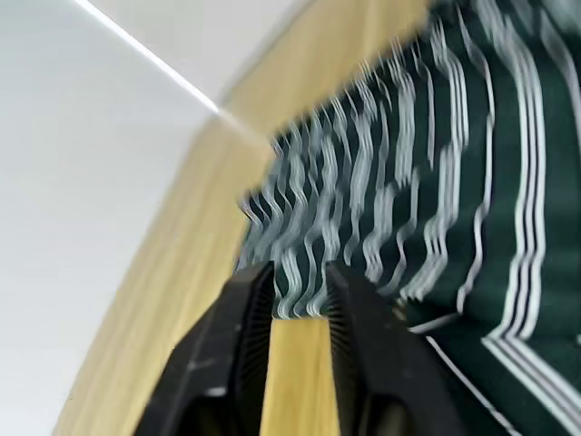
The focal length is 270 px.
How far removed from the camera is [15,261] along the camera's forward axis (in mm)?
540

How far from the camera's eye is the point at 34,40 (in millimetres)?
643

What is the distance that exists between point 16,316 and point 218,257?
1.580 feet

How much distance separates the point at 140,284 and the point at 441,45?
1.991 ft

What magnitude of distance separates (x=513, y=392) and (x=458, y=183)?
10.7 cm

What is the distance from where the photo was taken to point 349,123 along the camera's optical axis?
27.9cm

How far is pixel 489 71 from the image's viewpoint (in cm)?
17.8

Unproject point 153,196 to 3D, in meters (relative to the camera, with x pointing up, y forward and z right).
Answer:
(0.110, 0.757, -0.388)

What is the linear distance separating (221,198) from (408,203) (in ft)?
1.154

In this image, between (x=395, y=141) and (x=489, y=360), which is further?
(x=395, y=141)

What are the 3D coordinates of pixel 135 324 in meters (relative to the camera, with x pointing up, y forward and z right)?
(-0.150, 0.470, -0.272)

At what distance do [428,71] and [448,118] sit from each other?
0.065 metres

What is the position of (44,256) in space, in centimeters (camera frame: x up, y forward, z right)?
(-4.2, 57.5, -52.5)

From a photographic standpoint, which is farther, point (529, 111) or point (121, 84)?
point (121, 84)

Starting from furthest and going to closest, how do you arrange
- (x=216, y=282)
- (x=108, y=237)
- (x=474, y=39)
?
(x=108, y=237) → (x=216, y=282) → (x=474, y=39)

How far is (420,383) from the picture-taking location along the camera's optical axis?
0.053m

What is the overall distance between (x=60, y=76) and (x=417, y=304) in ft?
3.061

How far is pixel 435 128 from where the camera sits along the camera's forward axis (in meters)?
0.193

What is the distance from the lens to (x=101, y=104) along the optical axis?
28.32 inches

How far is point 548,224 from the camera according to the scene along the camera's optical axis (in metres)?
0.119

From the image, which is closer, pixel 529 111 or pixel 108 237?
pixel 529 111

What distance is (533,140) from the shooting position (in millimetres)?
140

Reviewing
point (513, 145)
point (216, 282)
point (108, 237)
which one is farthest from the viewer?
point (108, 237)
